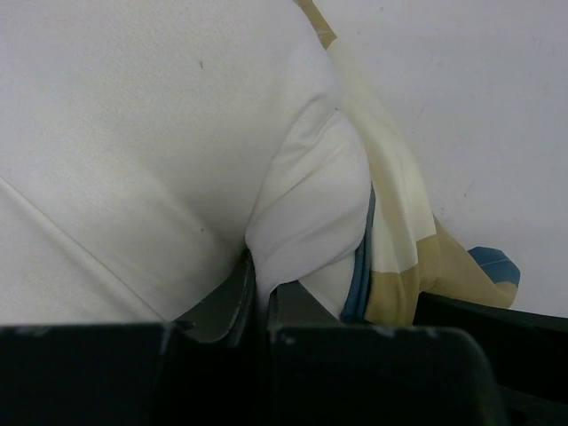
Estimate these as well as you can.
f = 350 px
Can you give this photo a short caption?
A dark gripper pinches bunched white fabric beside cream, tan and blue cloth.

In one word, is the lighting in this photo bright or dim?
Dim

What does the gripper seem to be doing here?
It seems to be grasping and handling a piece of fabric.

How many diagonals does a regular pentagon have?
A regular pentagon has five diagonals.

how far between the spot at pixel (381, 338) and the spot @ (133, 133)
The actual distance between the spot at pixel (381, 338) and the spot @ (133, 133) is close to 121 millimeters.

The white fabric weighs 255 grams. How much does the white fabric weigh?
The white fabric weighs 255 grams.

